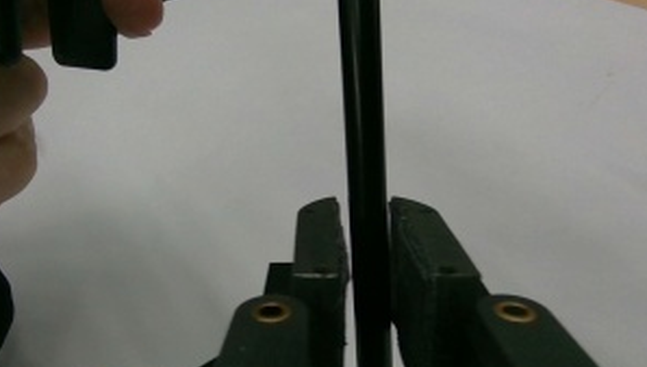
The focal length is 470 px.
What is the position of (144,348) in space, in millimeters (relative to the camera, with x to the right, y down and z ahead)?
(-77, 71, 198)

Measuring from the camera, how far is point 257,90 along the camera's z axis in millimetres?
338

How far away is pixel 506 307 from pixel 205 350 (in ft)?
0.516

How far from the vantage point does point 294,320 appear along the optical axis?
66 millimetres

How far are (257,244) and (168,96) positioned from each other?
0.533 feet

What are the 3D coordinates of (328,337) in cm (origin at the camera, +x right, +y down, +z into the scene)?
(0.1, 2.4, 7.4)

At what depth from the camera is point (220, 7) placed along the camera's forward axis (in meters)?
0.445

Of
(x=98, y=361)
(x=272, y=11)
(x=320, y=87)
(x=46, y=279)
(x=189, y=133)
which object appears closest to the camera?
(x=98, y=361)

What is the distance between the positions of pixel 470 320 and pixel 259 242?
17.5 cm

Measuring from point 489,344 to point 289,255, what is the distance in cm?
17.2

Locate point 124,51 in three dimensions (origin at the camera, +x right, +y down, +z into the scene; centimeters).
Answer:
(-16.6, -11.1, 40.0)

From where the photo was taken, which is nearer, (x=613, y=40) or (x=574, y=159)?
(x=574, y=159)

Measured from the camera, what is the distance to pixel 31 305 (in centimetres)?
21.9

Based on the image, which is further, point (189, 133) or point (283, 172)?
point (189, 133)

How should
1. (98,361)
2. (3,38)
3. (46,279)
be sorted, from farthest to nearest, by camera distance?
(46,279) > (98,361) > (3,38)

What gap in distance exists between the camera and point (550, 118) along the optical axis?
11.19 inches

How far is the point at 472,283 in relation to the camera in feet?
0.229

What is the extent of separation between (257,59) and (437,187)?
18.9cm

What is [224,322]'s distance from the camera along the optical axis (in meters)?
0.203

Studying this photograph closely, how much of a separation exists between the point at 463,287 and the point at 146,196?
0.231 metres

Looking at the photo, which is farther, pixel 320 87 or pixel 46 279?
pixel 320 87

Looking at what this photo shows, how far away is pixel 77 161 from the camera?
0.968ft

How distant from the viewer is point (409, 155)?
27.2 cm
